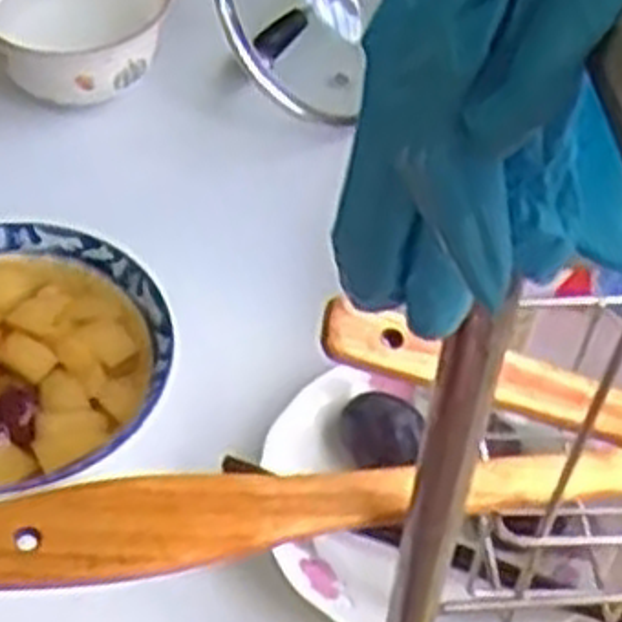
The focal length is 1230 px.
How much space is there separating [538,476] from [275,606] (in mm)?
223

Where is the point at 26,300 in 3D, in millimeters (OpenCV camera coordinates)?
(-158, -6, 671)

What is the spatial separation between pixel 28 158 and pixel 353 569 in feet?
1.35

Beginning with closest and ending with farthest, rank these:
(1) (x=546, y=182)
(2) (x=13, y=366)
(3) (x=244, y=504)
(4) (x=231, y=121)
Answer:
(1) (x=546, y=182) → (3) (x=244, y=504) → (2) (x=13, y=366) → (4) (x=231, y=121)

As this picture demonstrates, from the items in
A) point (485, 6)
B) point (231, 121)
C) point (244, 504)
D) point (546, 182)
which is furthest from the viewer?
point (231, 121)

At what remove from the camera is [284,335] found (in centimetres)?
86.5

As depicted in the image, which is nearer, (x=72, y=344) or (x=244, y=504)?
(x=244, y=504)

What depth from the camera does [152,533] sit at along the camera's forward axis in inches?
14.28

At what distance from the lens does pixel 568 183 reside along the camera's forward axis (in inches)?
9.16

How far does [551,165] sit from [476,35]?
0.04 m

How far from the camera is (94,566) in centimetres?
36.0

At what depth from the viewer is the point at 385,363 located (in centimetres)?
41.5

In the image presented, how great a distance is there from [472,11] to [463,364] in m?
0.12

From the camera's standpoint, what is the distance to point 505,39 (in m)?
0.19

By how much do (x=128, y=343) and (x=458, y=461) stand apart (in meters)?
0.35

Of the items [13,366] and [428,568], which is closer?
[428,568]

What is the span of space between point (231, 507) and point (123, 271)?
317 millimetres

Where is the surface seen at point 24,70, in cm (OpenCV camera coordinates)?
(-18.5, -15.5, 77.9)

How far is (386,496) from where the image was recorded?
0.38m

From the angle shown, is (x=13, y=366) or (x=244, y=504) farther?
(x=13, y=366)

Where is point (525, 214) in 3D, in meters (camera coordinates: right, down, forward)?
(0.040, -0.018, 0.234)

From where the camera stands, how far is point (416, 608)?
399mm

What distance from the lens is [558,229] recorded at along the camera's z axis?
237 mm
